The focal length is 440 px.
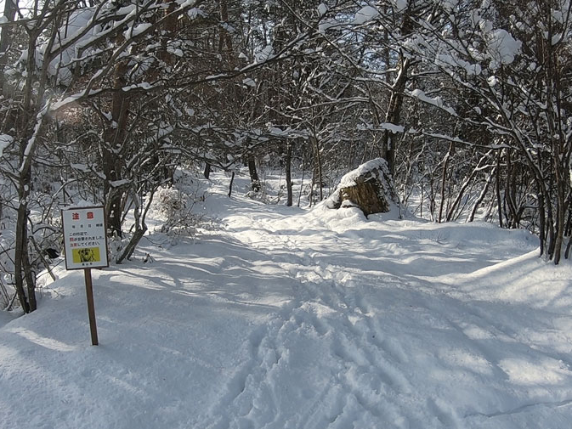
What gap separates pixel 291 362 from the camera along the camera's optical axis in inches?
140

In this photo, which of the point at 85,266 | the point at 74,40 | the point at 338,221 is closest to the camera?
the point at 85,266

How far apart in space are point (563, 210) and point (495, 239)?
2.76m

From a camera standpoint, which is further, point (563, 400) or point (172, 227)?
point (172, 227)

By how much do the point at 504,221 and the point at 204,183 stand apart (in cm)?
1229

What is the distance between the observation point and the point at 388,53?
12.6 meters

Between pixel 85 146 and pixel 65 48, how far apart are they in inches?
150

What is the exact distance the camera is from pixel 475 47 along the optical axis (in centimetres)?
590

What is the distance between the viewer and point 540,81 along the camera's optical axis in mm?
4798

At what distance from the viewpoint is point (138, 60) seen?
5026 mm

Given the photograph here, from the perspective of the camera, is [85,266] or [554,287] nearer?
[85,266]

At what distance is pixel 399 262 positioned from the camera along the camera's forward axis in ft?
22.1

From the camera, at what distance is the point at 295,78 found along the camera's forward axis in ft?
50.2

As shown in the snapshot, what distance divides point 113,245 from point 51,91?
2.77 m

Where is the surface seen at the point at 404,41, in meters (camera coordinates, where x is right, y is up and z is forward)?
(1.52, 2.23, 5.62)

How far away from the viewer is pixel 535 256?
5232 mm

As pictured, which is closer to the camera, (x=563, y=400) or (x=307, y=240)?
(x=563, y=400)

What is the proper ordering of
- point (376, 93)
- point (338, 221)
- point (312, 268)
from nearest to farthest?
point (312, 268), point (338, 221), point (376, 93)

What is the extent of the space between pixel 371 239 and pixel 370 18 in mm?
4308

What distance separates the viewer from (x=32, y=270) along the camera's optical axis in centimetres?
456

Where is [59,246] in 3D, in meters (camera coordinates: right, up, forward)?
(-3.68, -0.53, 7.07)

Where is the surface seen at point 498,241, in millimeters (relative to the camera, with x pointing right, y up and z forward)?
(3546, -455, 7287)

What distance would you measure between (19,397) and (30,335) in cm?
102
